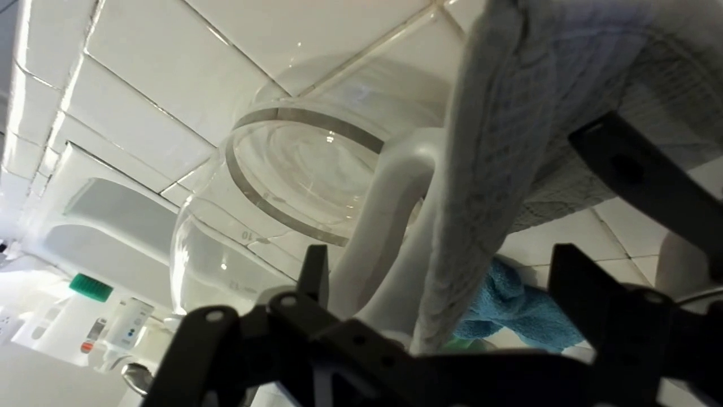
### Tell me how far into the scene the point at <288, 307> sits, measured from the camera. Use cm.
11.2 centimeters

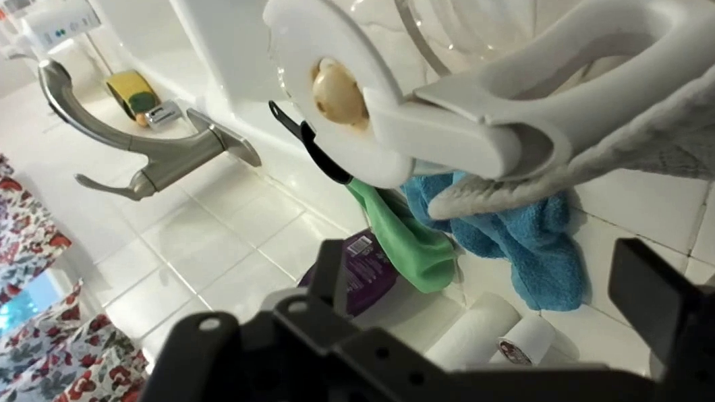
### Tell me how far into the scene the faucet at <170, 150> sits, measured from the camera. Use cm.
85.1 centimeters

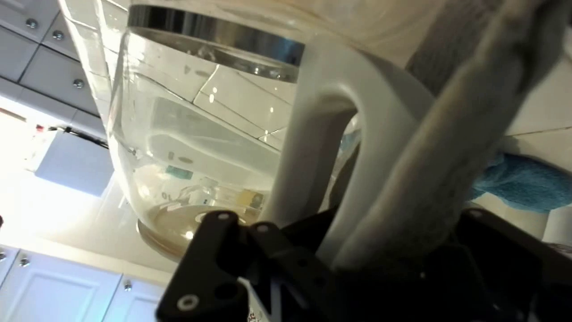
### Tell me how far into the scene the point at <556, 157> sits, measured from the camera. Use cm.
28.0 centimeters

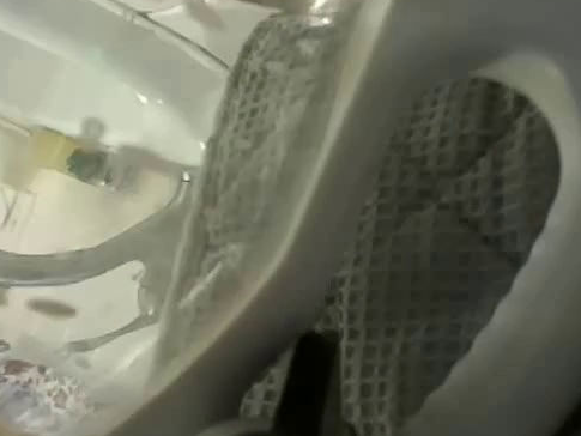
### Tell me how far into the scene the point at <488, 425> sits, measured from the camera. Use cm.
14.7 centimeters

